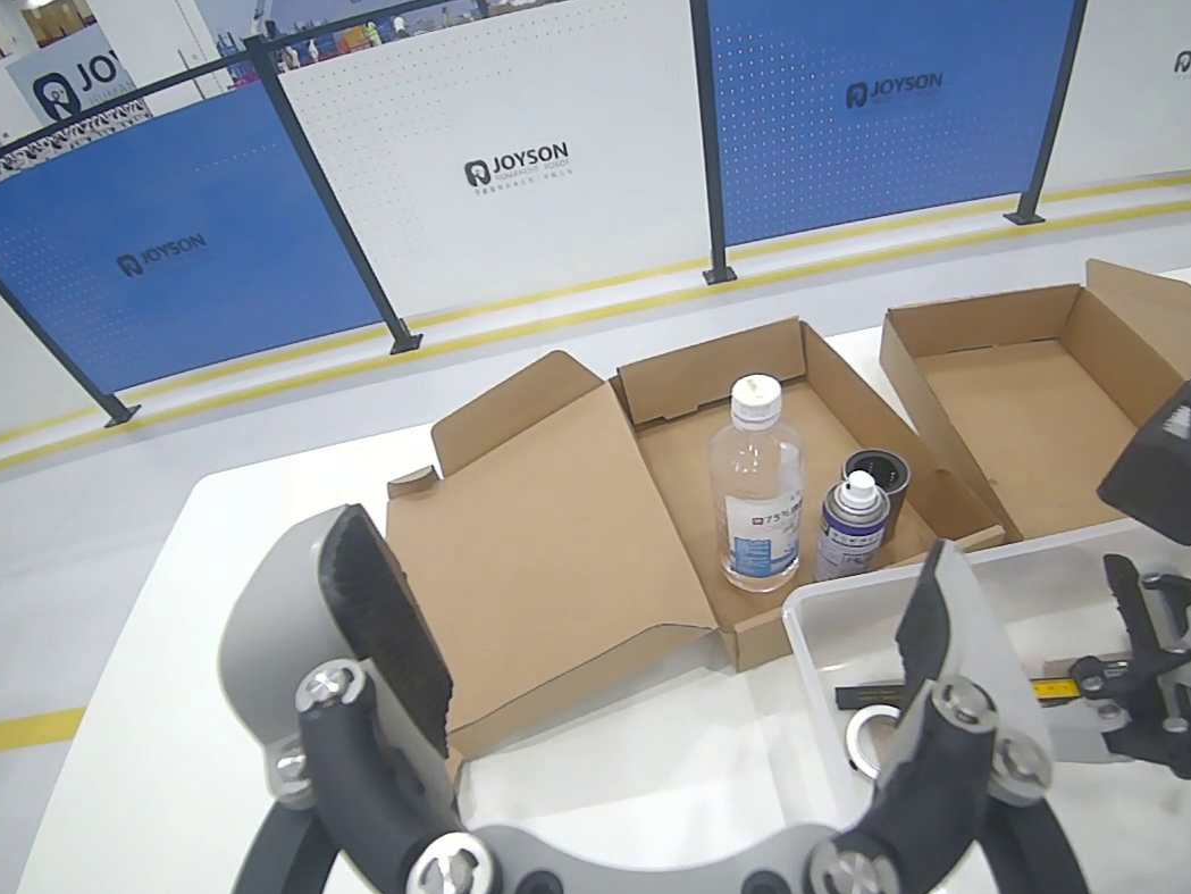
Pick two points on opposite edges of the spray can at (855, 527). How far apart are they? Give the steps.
Physical span ≈ 4.1 cm
Edges: (822, 523), (884, 532)
Span in pixels = √((884 - 822)² + (532 - 523)²) = 63 px
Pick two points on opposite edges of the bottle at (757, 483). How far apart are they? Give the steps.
Physical span ≈ 6.0 cm
Edges: (713, 488), (802, 478)
Span in pixels = √((802 - 713)² + (488 - 478)²) = 90 px
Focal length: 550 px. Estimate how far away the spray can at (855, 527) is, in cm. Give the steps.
Depth = focal length · physical span / span in pixels = 550 · 4.1 / 63 = 35.8 cm
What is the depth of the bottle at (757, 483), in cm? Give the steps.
Depth = focal length · physical span / span in pixels = 550 · 6.0 / 90 = 36.7 cm
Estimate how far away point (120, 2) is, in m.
1.545
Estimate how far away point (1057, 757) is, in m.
0.218
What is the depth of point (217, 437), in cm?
221.3
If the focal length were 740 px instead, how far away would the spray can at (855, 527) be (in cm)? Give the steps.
Depth = focal length · physical span / span in pixels = 740 · 4.1 / 63 = 48.2 cm
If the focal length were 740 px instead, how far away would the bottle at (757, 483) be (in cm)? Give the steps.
Depth = focal length · physical span / span in pixels = 740 · 6.0 / 90 = 49.3 cm
